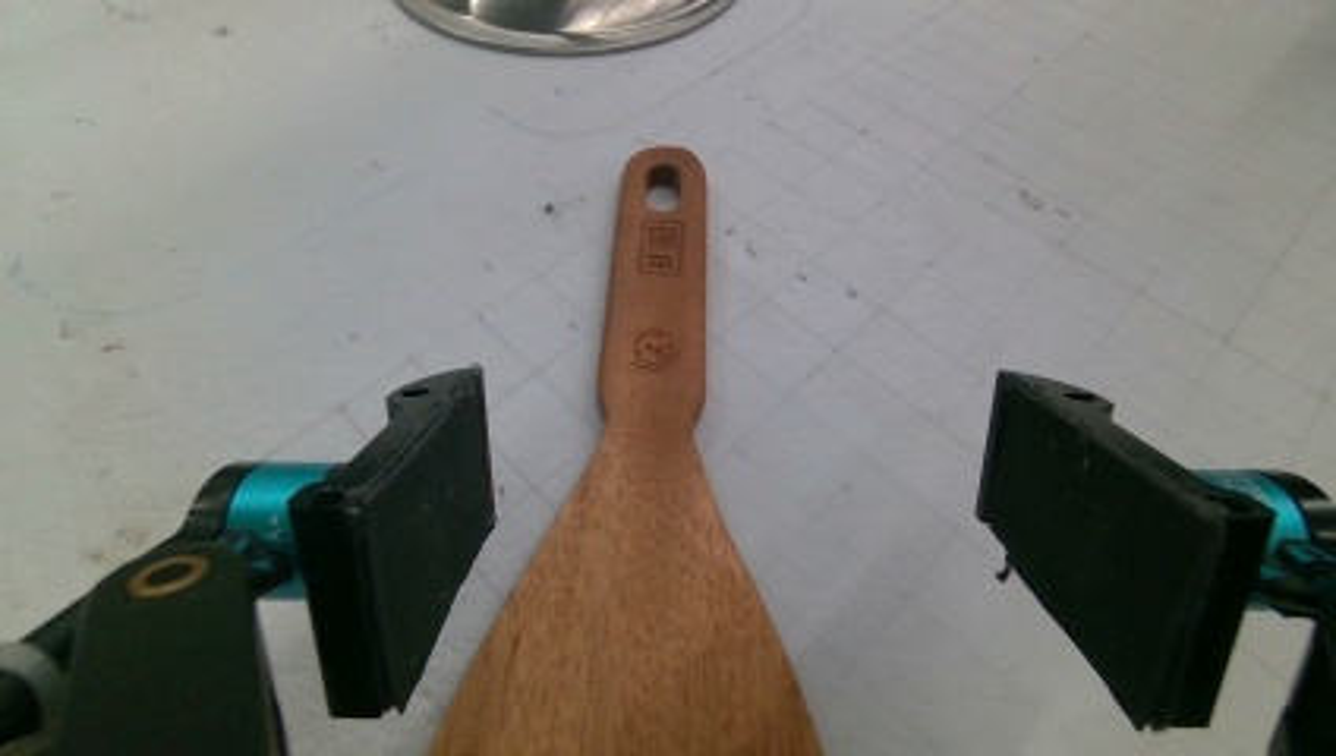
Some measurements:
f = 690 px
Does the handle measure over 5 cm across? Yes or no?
No.
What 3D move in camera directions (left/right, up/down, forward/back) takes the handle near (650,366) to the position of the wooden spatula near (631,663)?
0.3 cm to the left, 5.5 cm down, 3.4 cm back.
